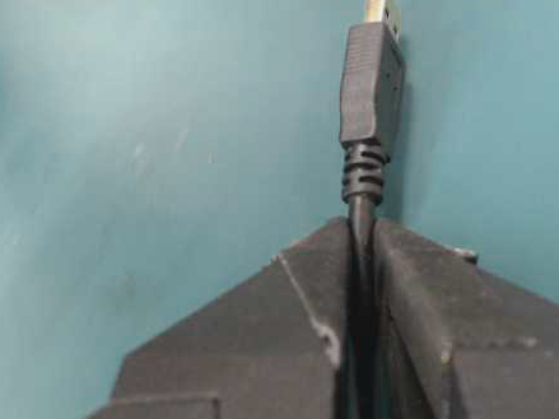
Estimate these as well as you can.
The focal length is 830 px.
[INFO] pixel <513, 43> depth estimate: 15.6 centimetres
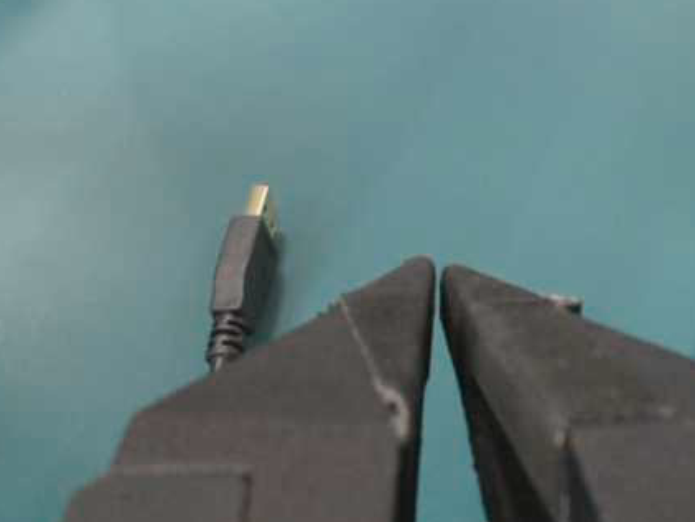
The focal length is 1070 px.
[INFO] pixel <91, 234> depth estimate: 26.7 centimetres
